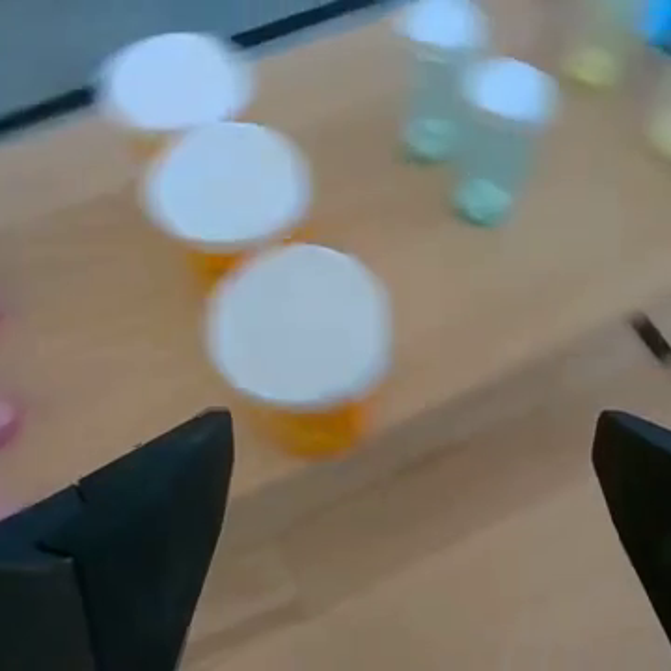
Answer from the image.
1. If someone viewed this photo upside down, would the white cap @ (299,328) look lower than the small greenish bottle @ (509,92) to them?
No.
2. With y measured upward from the image's bottom edge, which of the small greenish bottle @ (509,92) or the white cap @ (299,328) comes first when sorting by y ascending?
The white cap.
